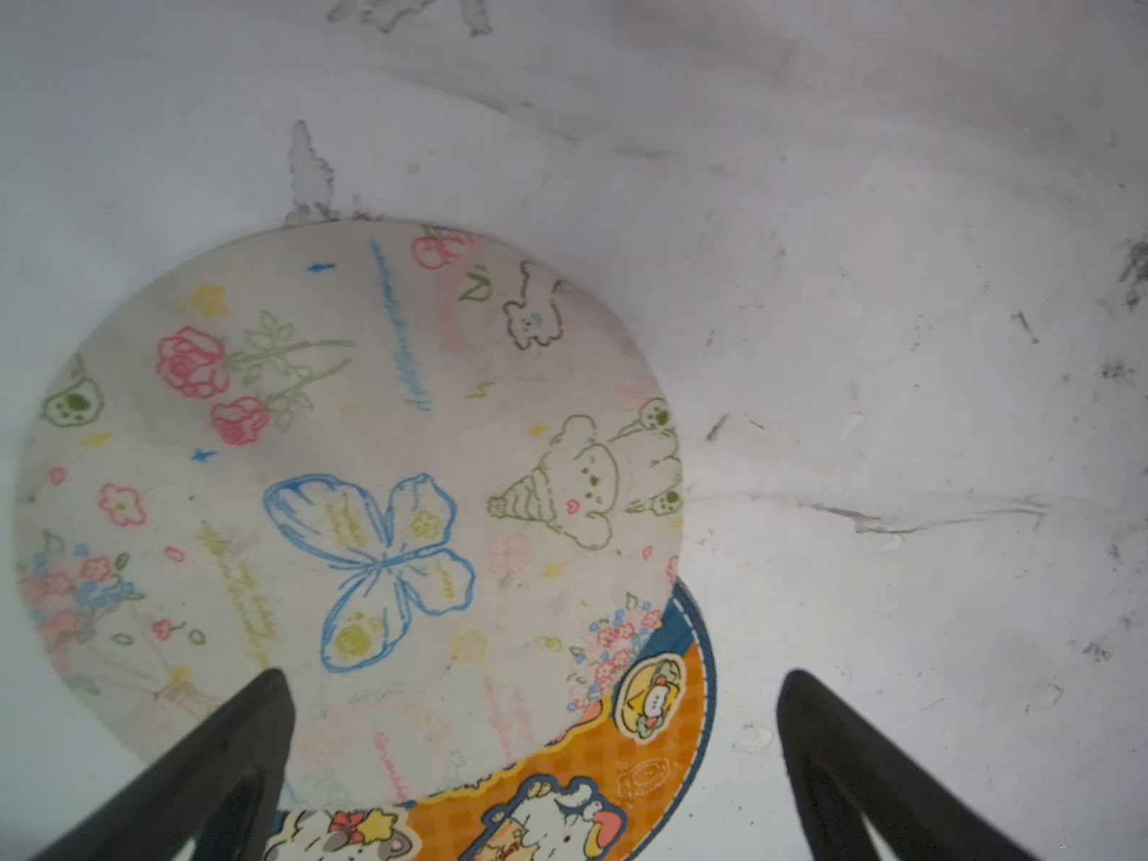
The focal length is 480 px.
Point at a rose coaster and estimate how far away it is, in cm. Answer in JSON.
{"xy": [349, 476], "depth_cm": 13.2}
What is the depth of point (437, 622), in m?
0.148
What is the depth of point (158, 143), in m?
0.105
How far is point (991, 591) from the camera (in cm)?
20.6
